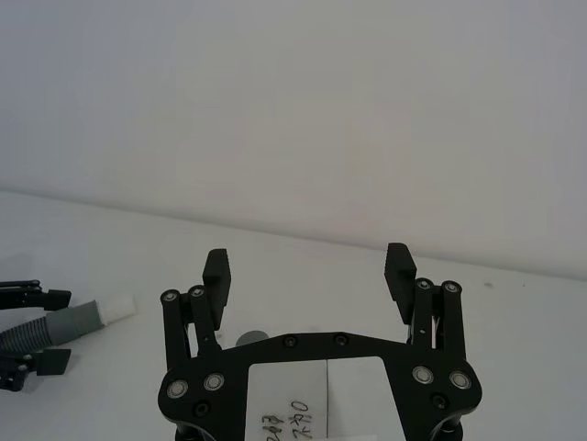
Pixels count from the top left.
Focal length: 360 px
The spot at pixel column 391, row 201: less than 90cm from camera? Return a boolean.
true
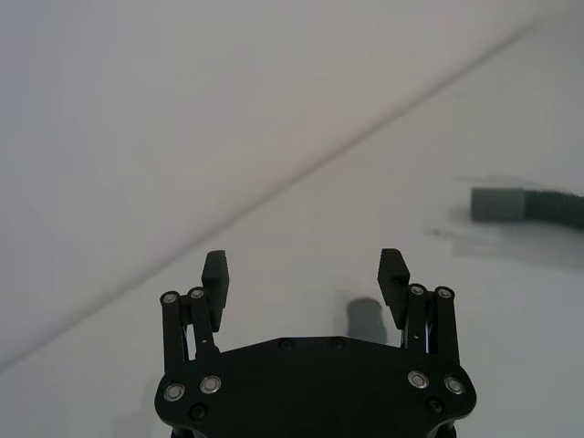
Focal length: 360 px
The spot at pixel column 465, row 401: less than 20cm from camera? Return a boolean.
true
